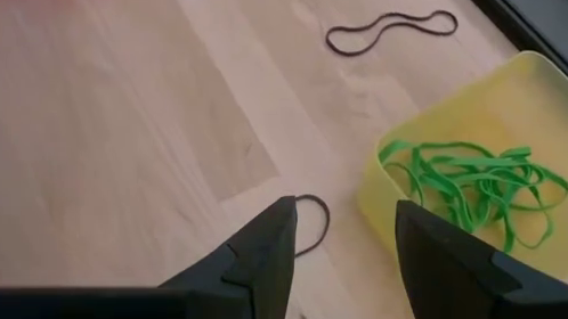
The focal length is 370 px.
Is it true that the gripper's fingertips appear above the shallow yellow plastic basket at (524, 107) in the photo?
No.
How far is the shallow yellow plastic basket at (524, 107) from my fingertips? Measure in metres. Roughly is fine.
0.28 m.
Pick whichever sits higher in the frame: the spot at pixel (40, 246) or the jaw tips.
The jaw tips.
